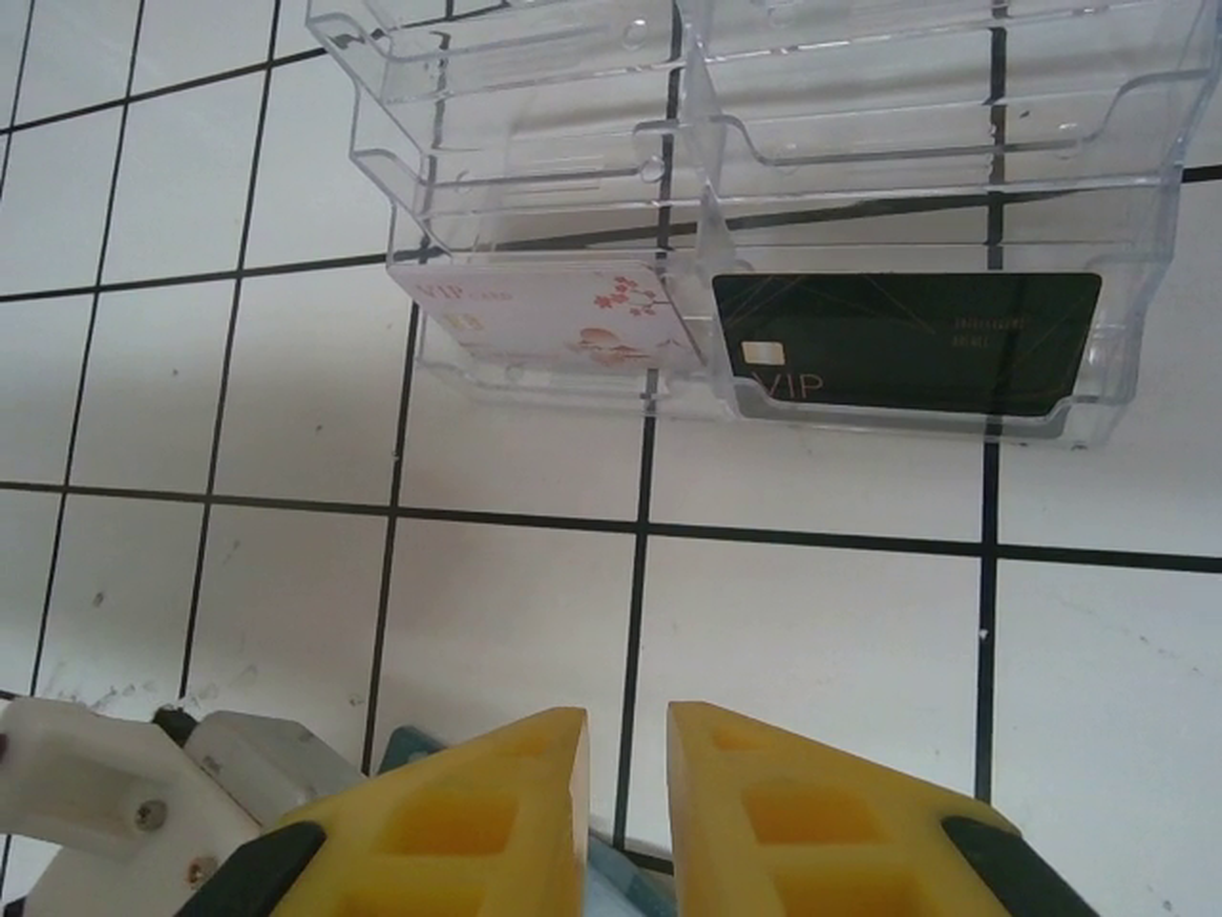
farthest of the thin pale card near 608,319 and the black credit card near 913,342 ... the thin pale card
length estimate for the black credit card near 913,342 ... 0.08 m
